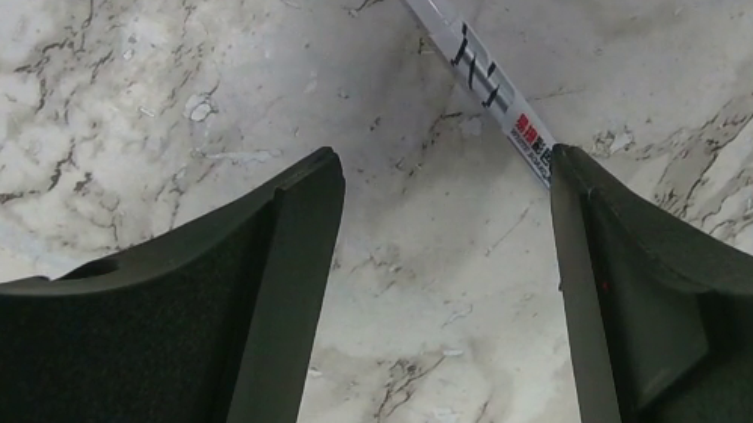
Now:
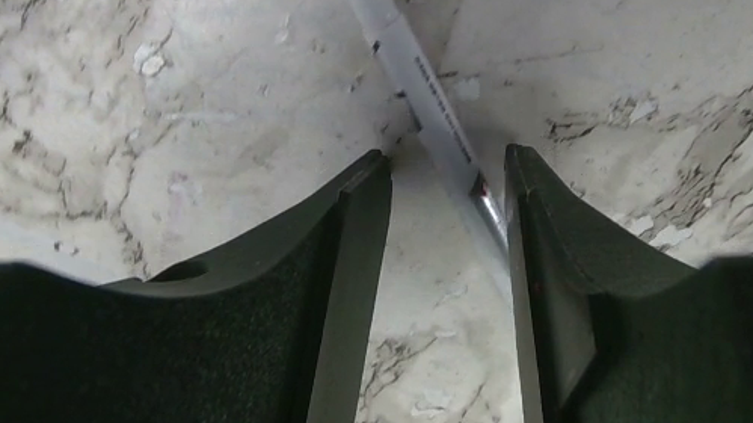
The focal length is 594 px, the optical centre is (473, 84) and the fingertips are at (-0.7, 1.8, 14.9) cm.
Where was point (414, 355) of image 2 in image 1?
[424, 374]
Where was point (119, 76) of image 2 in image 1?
[171, 122]
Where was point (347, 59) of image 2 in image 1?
[367, 103]
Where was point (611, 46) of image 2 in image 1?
[592, 87]
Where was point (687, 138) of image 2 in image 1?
[660, 165]
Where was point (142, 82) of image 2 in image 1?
[191, 127]
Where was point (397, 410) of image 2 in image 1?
out of view
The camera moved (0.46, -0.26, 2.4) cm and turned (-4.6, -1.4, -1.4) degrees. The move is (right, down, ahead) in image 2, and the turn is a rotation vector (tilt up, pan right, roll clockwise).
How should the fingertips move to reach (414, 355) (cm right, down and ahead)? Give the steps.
In image 1: (424, 374)
Lens distortion: small
Without the rotation = (424, 374) rotated by (4.6, 1.4, 1.4) degrees = (434, 316)
Shift in y = 316 − 355 = -39 px
Pixels from centre = 316 − 84 = 232 px
Depth = (focal length × move down − pixels from centre × move ahead) ÷ shift = (594 × (-0.26) − 232 × 2.4) ÷ (-39) = (-154.44 − 556.8) ÷ (-39) = -711.24 ÷ (-39) = 18.2 cm
Right of the camera = (x − centre x) × depth ÷ focal length = (414 − 473) × 18.2 ÷ 594 = -1.8 cm
Down from the camera = (y − centre y) × depth ÷ focal length = (355 − 84) × 18.2 ÷ 594 = 8.3 cm
Offset = (right, down, depth) − fingertips = (-1.8, 8.3, 18.2) − (-0.7, 1.8, 14.9) = (-1.1, 6.5, 3.3) cm
Is that point where the fingertips would close? no
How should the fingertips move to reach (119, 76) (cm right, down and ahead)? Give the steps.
In image 1: (171, 122)
Lens distortion: small
Without the rotation = (171, 122) rotated by (4.6, 1.4, 1.4) degrees = (189, 67)
Shift in x = 189 − 119 = 70 px
Pixels from centre = 189 − 473 = -284 px
Depth = (focal length × move right − pixels from centre × move ahead) ÷ shift = (594 × 0.46 − (-284) × 2.4) ÷ 70 = (273.24 − (-681.6)) ÷ 70 = 954.84 ÷ 70 = 13.6 cm
Right of the camera = (x − centre x) × depth ÷ focal length = (119 − 473) × 13.6 ÷ 594 = -8.1 cm
Down from the camera = (y − centre y) × depth ÷ focal length = (76 − 84) × 13.6 ÷ 594 = -0.2 cm
Offset = (right, down, depth) − fingertips = (-8.1, -0.2, 13.6) − (-0.7, 1.8, 14.9) = (-7.4, -2.0, -1.3) cm
Is that point where the fingertips would close? no
